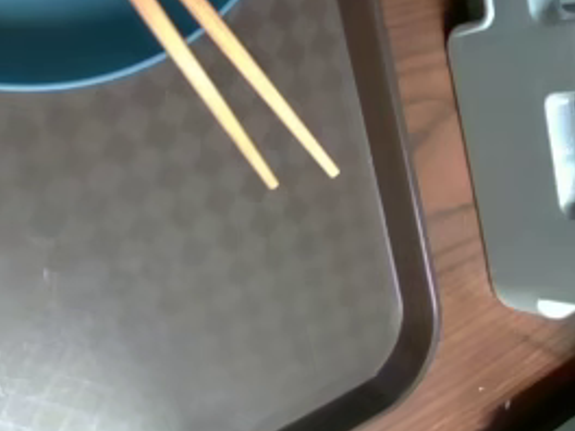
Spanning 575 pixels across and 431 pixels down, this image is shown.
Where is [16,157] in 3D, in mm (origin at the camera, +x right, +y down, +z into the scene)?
(-103, -22, 273)

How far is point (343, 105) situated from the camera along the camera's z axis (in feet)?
1.112

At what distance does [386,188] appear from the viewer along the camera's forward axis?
35.4 cm

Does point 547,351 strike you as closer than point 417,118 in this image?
No

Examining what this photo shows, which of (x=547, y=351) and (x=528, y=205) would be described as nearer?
(x=528, y=205)

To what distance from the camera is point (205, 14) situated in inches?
9.57

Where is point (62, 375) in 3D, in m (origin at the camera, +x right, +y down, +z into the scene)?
(-0.092, 0.066, 0.293)

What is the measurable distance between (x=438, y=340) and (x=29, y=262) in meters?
0.208

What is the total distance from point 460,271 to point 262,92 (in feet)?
0.644

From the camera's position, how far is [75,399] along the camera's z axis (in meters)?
0.297

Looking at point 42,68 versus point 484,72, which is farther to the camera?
point 484,72

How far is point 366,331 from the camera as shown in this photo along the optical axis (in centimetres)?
36.5

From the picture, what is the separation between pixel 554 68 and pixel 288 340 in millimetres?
177

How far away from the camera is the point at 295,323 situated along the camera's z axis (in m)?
0.344

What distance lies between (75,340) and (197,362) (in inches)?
2.22

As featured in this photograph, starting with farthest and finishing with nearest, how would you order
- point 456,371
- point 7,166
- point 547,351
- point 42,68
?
point 547,351 > point 456,371 > point 7,166 > point 42,68

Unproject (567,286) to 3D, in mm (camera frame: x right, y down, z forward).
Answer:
(144, 36, 358)

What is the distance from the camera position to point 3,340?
28.0cm

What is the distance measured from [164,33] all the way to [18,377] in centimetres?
15.0

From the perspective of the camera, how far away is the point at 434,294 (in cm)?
36.7

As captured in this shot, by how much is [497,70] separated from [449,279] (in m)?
0.118

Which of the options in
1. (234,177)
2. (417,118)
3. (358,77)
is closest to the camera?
(234,177)

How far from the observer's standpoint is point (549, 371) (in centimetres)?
44.3
